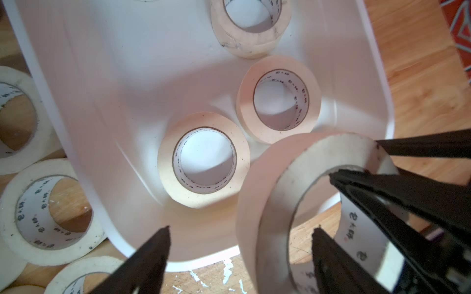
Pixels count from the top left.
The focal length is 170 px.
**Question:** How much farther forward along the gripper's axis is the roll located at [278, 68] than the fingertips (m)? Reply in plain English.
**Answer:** 0.148 m forward.

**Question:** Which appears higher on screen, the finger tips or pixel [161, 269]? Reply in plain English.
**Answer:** The finger tips are higher in the photo.

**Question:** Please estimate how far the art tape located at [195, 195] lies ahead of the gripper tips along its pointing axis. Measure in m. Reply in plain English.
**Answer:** Close to 0.074 m.

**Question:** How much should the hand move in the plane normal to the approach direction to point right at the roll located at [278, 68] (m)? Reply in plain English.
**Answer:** The in-plane displacement from the gripper axis to the roll located at [278, 68] amounts to 0.048 m to the right and 0.073 m up.

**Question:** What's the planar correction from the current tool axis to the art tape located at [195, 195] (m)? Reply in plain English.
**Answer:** Move 0.046 m to the left and 0.042 m down.

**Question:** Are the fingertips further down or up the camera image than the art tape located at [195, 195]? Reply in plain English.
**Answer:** The fingertips are further down in the camera image.

